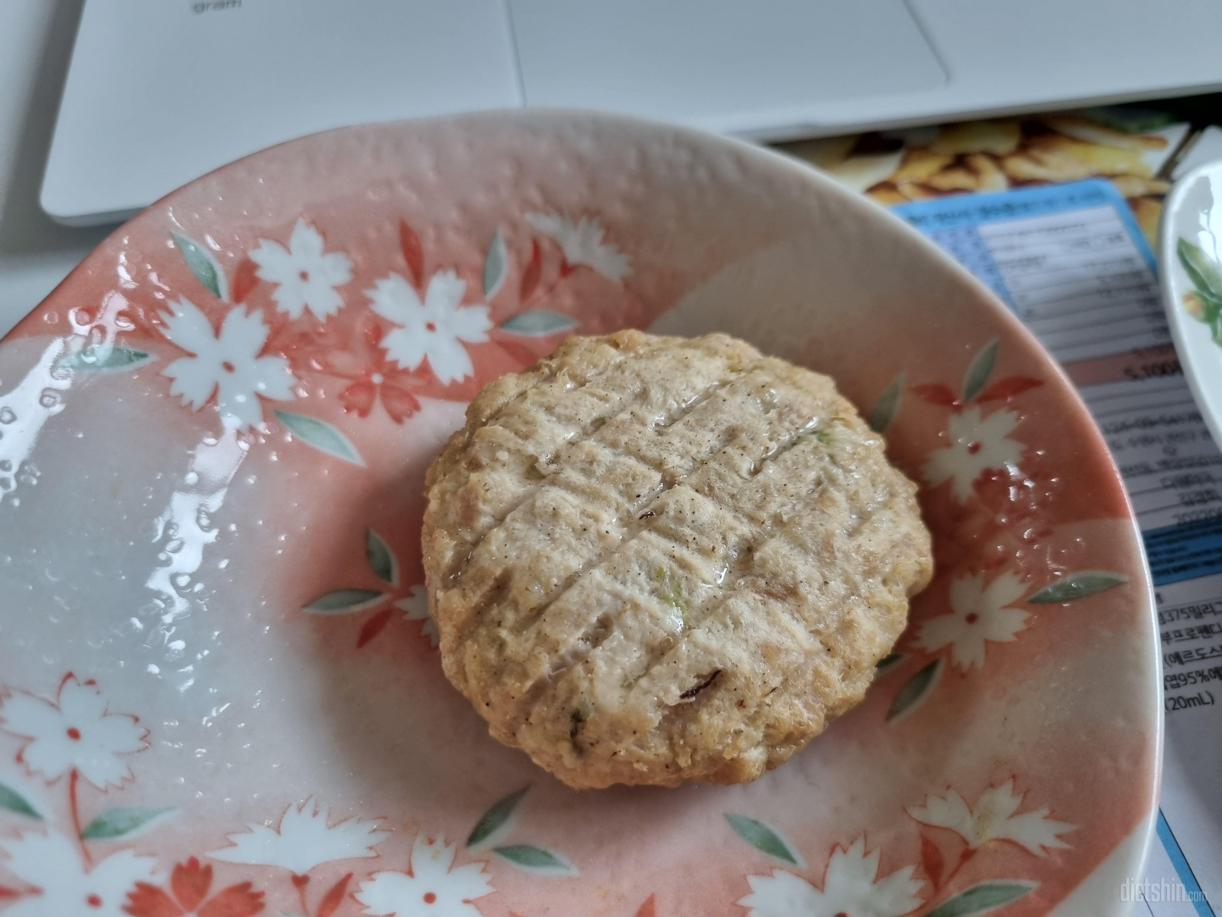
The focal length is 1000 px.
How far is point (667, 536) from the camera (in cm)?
16.5
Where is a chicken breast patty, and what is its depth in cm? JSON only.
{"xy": [665, 559], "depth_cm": 16.2}
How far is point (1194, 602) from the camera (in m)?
0.20
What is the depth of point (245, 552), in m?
0.18
